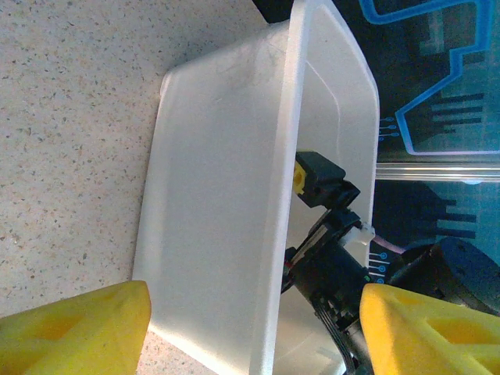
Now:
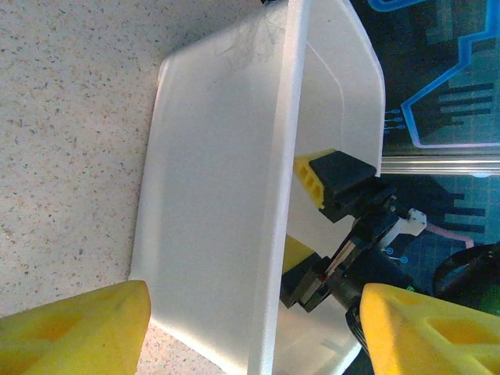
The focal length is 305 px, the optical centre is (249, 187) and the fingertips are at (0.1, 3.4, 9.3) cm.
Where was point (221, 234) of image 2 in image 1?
[222, 238]
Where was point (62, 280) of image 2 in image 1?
[66, 284]
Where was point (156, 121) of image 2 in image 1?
[159, 130]
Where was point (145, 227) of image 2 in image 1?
[147, 232]
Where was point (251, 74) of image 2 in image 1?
[253, 93]
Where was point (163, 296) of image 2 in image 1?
[164, 300]
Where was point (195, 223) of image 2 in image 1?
[197, 227]
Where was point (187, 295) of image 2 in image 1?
[187, 298]
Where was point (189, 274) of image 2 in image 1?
[190, 278]
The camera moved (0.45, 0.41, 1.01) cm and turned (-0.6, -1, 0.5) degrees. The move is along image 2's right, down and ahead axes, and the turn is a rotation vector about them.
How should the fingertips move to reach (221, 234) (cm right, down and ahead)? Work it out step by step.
Match in image 1: (222, 238)
Lens distortion: small
Corrected for the turn = (222, 238) rotated by (0.6, 1, -0.5) degrees = (228, 235)
Disparity in x = 228 - 221 = 7 px, too small to triangulate
Depth by eye ≈ 22.3 cm
Right of the camera = (x - centre x) · depth / focal length = (221 - 249) · 22.3 / 305 = -2.0 cm
Down from the camera = (y - centre y) · depth / focal length = (234 - 187) · 22.3 / 305 = 3.4 cm
From the fingertips = (right, down, depth) - fingertips = (-2.0, 3.4, 22.3) - (0.1, 3.4, 9.3) = (-2.1, 0.0, 13.0) cm
Would the fingertips close on that exact spot? no
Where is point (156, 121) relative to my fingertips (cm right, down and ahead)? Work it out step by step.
Match in image 1: (159, 130)
Lens distortion: small
Corrected for the turn = (159, 130) rotated by (0.6, 1, -0.5) degrees = (164, 128)
Disparity in x = 164 - 156 = 8 px, too small to triangulate
Depth by eye ≈ 30.8 cm
Right of the camera = (x - centre x) · depth / focal length = (156 - 249) · 30.8 / 305 = -9.4 cm
Down from the camera = (y - centre y) · depth / focal length = (121 - 187) · 30.8 / 305 = -6.7 cm
From the fingertips = (right, down, depth) - fingertips = (-9.4, -6.7, 30.8) - (0.1, 3.4, 9.3) = (-9.5, -10.1, 21.5) cm
Would the fingertips close on that exact spot? no
